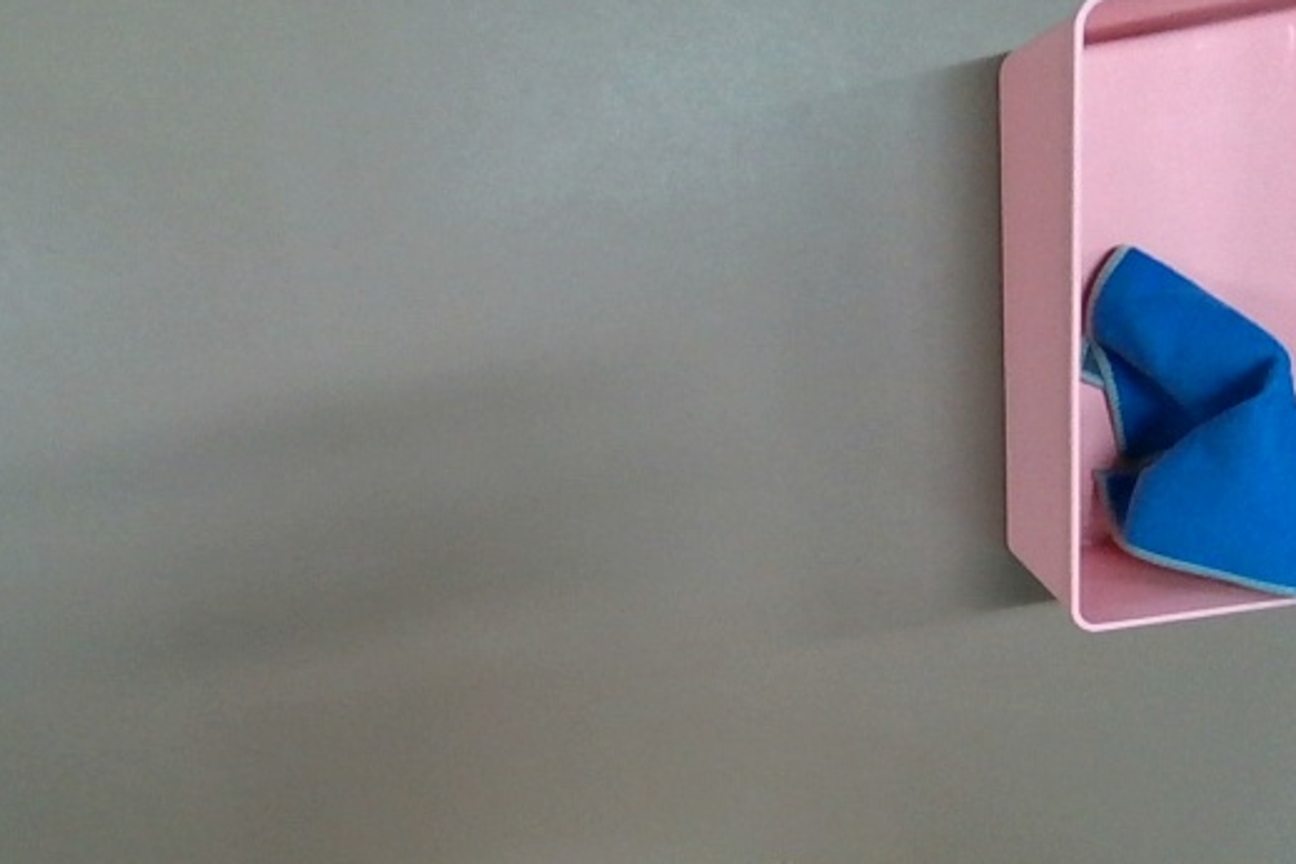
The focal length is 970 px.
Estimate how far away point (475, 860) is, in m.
0.70
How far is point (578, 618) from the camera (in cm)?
64.5
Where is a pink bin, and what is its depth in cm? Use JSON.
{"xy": [1037, 305], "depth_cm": 52.9}
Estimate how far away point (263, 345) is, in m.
0.60
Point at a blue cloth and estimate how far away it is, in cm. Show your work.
Location: (1204, 443)
Opposite edges: (1185, 278), (1226, 579)
Size in the image = sqrt((1226 - 1185)^2 + (579 - 278)^2) = 304 px
Physical size ≈ 17.2 cm
Distance = focal length * physical size / size in the image = 970 * 17.2 / 304 = 54.9 cm
